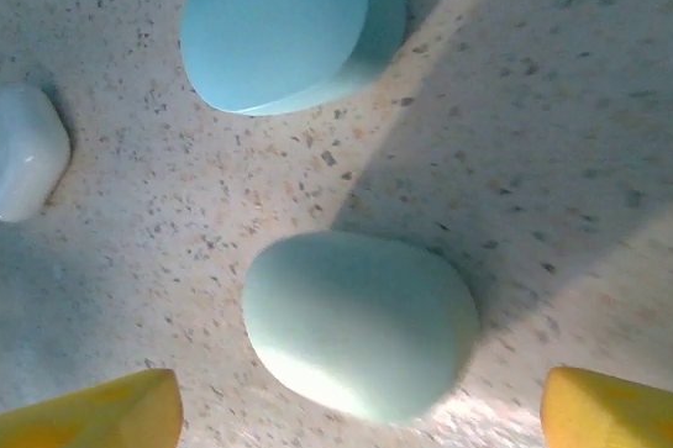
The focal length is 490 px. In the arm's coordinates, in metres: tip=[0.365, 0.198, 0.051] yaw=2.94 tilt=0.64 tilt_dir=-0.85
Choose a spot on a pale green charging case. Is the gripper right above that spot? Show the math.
Pale green charging case: pixel (362, 321)
Where the gripper would land: (391, 371)
Offset right in the picture ≈ -0.006 m
Offset up in the picture ≈ 0.010 m
Picture right, in the arm's axes = (cos(yaw), sin(yaw)) = (cos(2.94), sin(2.94)) = (-0.980, 0.200)
Picture up, in the arm's axes = (-sin(yaw), cos(yaw)) = (-0.200, -0.980)
Move = offset right × picture right + offset up × picture up = -0.006 × (-0.980, 0.200) + 0.010 × (-0.200, -0.980) = (0.004, -0.011) m
Goal = tip + move = (0.365, 0.198) + (0.004, -0.011) = (0.369, 0.187) m
Length of the move = √(0.004² + (-0.011)²) = 0.012 m
Lined up (within 0.02 m)? 0.012 < 0.02, so yes
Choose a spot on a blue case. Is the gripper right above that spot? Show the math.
Blue case: pixel (290, 12)
Where the gripper would land: (391, 371)
Offset right in the picture ≈ -0.023 m
Offset up in the picture ≈ 0.078 m
Picture right, in the arm's axes = (cos(yaw), sin(yaw)) = (cos(2.94), sin(2.94)) = (-0.980, 0.200)
Picture up, in the arm's axes = (-sin(yaw), cos(yaw)) = (-0.200, -0.980)
Move = offset right × picture right + offset up × picture up = -0.023 × (-0.980, 0.200) + 0.078 × (-0.200, -0.980) = (0.007, -0.081) m
Goal = tip + move = (0.365, 0.198) + (0.007, -0.081) = (0.372, 0.117) m
Length of the move = √(0.007² + (-0.081)²) = 0.081 m
Lined up (within 0.02 m)? 0.081 ≥ 0.02, so no
